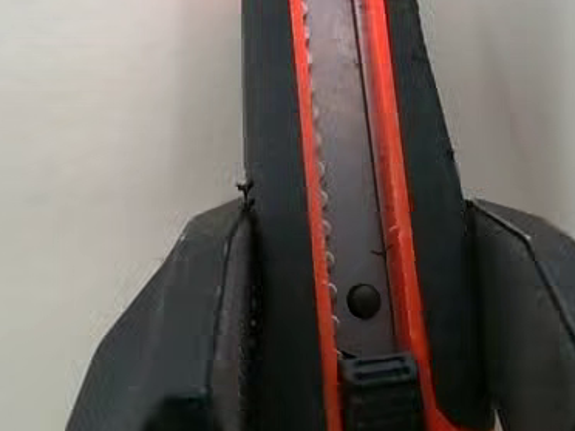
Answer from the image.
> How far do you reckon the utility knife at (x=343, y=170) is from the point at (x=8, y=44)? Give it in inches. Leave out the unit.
2.5
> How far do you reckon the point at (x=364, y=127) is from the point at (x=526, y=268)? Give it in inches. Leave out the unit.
1.4
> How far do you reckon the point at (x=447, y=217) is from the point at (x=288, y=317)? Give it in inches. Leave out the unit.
1.0
